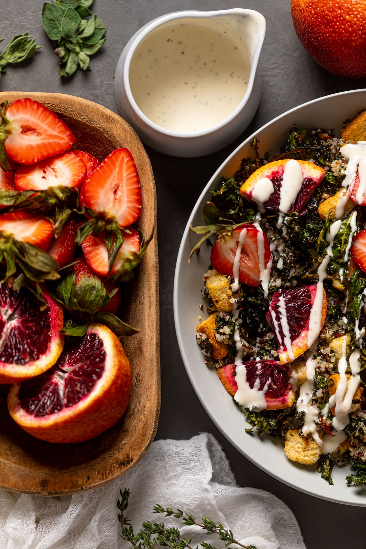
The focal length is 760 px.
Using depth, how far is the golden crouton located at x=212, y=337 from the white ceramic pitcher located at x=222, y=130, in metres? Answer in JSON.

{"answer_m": 0.118}

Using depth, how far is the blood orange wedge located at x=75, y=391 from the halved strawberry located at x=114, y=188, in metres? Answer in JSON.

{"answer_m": 0.110}

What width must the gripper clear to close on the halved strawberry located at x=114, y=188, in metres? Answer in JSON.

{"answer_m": 0.032}

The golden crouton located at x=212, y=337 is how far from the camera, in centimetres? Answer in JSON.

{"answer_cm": 43.5}

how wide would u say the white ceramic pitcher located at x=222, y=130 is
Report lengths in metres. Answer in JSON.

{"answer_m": 0.082}

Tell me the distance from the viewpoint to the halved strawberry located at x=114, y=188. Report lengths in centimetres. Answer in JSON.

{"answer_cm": 41.2}

